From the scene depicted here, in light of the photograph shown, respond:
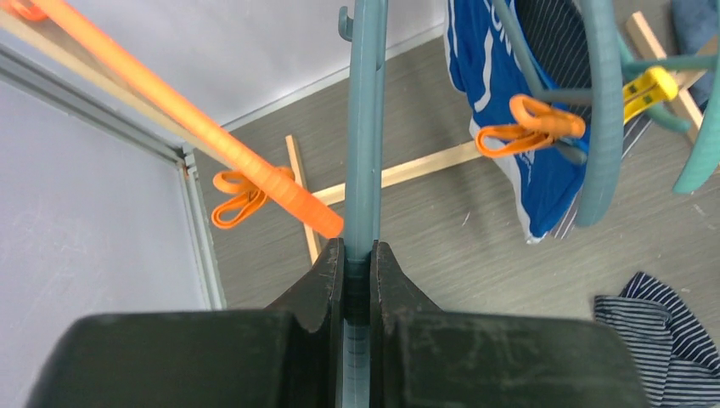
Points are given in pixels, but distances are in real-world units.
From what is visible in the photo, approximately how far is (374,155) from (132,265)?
21.92 inches

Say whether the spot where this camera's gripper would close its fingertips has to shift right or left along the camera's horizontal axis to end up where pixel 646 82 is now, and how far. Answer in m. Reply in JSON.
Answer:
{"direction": "right", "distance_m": 0.135}

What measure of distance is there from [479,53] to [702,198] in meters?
0.438

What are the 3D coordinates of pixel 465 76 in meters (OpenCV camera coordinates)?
(0.115, -0.140, 0.396)

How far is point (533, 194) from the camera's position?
315 mm

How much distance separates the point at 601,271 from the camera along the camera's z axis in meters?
0.514

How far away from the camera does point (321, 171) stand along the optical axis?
25.69 inches

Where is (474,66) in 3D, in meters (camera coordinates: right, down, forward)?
(0.110, -0.134, 0.350)

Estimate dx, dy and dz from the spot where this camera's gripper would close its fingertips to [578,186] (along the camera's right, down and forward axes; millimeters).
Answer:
(157, -32, 108)

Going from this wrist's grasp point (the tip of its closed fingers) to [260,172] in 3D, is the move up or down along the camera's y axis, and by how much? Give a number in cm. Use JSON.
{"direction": "up", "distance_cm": 3.5}

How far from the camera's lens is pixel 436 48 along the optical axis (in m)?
0.660

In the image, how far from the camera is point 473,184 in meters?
0.585

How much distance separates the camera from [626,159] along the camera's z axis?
542 mm

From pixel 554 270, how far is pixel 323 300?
0.535 m

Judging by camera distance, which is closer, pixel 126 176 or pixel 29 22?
pixel 29 22

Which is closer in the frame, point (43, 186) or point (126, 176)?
point (43, 186)

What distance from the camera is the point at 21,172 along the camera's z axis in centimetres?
44.5

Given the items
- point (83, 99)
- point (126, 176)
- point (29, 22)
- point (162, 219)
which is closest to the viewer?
point (29, 22)

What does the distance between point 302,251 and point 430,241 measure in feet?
0.700

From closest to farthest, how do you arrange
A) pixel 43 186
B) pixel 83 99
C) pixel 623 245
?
pixel 43 186, pixel 623 245, pixel 83 99

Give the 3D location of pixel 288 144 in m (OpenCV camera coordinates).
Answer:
(-0.128, -0.110, 0.660)

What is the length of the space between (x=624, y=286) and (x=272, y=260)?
53.2 cm

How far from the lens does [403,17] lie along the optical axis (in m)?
0.635

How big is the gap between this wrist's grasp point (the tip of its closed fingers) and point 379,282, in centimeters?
5.3

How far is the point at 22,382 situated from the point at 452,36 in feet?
1.878

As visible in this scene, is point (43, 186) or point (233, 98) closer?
point (43, 186)

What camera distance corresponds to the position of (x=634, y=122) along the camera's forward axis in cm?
22.4
